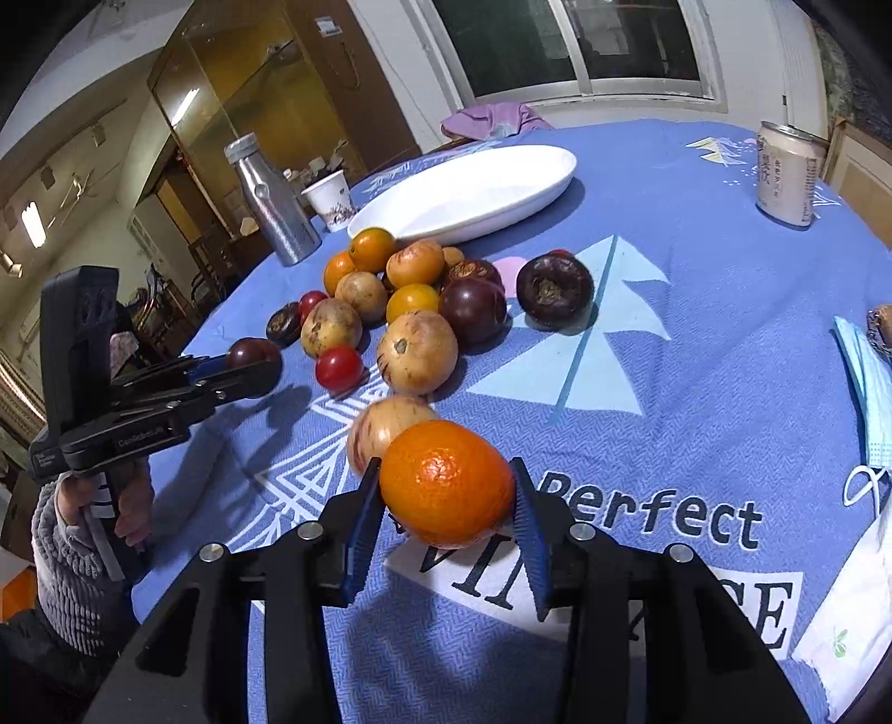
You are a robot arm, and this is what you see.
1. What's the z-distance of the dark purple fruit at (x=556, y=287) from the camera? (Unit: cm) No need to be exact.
Roughly 17 centimeters
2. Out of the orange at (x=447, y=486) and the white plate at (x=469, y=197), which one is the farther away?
The white plate
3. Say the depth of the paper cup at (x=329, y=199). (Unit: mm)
Roughly 441 millimeters
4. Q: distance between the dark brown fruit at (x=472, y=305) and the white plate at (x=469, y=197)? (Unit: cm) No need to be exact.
Roughly 25 centimeters
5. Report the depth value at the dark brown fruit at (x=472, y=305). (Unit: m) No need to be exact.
Roughly 0.18 meters
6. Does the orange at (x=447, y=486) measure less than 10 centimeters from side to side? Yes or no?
Yes
